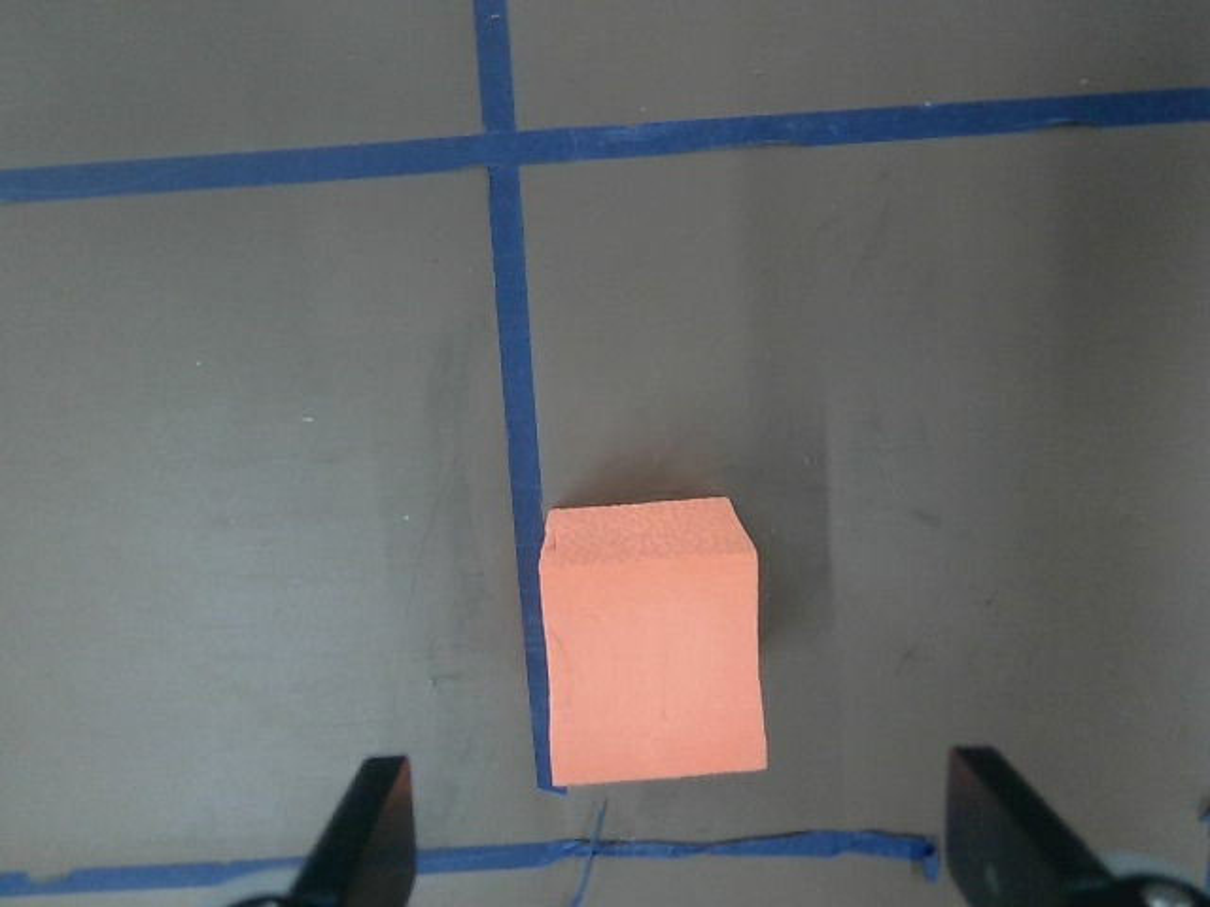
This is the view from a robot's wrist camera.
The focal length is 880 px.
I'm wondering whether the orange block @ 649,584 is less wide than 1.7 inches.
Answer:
no
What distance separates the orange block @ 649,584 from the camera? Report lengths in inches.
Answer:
9.3 inches
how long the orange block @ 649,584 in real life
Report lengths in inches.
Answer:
3.2 inches
